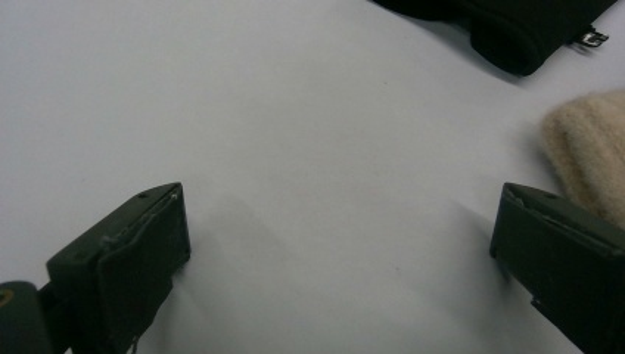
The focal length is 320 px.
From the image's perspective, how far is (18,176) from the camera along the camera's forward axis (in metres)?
0.11

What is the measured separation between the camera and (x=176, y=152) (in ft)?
0.37

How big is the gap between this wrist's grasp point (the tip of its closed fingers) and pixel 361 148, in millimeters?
19

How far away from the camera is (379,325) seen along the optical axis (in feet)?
0.29

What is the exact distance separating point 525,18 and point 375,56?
57 mm

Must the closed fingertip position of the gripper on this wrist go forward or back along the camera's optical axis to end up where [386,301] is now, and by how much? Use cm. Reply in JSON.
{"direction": "back", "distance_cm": 2.1}

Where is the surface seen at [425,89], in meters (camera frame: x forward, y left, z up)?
(0.125, -0.044, 0.034)

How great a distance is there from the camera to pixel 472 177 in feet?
0.35

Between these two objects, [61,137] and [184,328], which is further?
[61,137]

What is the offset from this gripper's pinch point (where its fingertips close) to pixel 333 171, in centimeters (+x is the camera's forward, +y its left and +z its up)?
(-0.3, 0.1, 0.8)

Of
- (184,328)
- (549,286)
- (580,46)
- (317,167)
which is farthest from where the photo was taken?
(580,46)

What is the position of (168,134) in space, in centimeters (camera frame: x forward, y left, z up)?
(11.7, 5.3, 1.5)

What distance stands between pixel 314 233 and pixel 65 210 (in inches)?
3.24

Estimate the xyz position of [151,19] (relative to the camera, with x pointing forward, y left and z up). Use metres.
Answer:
(0.146, 0.074, 0.072)

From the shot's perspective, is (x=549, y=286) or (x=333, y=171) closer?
(x=549, y=286)

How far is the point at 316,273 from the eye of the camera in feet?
0.31

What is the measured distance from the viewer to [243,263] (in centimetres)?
9.7

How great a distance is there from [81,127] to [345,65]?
104mm

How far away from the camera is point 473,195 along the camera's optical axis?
10.5 cm

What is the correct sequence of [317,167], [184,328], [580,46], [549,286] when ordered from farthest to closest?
[580,46]
[317,167]
[184,328]
[549,286]

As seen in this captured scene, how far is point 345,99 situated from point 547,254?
0.08m

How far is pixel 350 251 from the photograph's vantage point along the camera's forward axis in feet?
0.32

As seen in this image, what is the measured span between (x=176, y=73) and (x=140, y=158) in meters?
0.04

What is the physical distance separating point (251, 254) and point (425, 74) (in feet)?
0.32

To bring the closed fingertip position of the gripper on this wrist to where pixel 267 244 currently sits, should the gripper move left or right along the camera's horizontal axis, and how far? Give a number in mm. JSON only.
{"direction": "left", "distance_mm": 23}

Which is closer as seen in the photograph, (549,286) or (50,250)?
(549,286)

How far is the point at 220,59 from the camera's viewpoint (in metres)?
0.13
